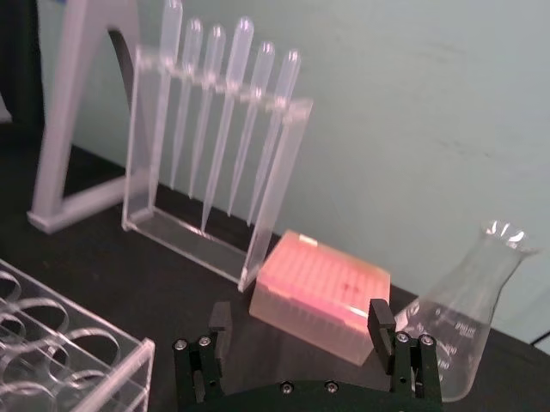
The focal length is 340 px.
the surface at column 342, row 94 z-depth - 25.1 in
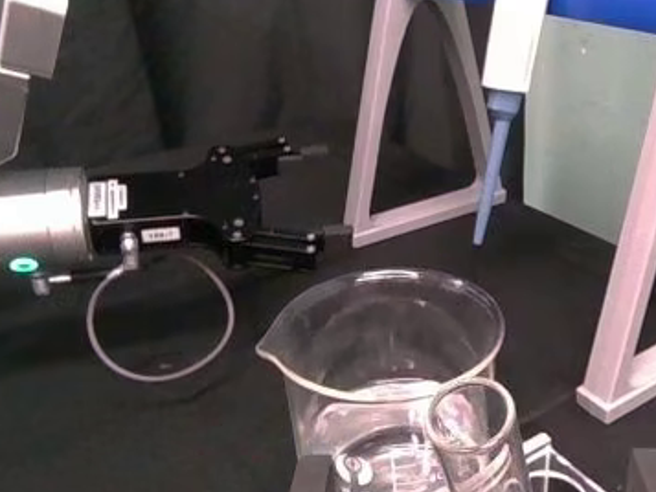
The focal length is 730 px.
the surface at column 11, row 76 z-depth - 13.8 in
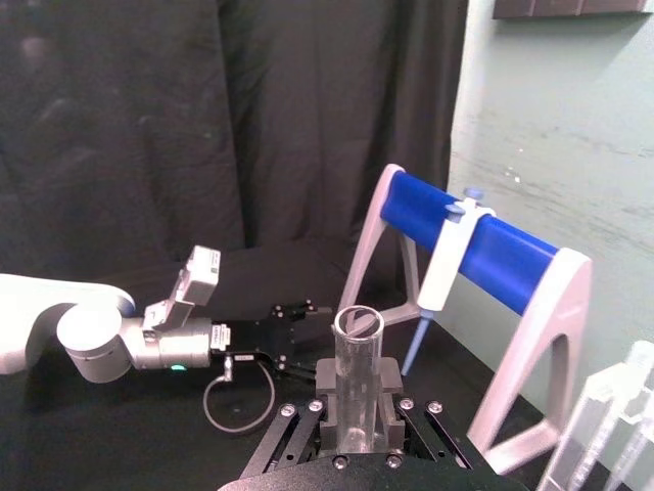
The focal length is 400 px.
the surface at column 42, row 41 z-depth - 23.9 in
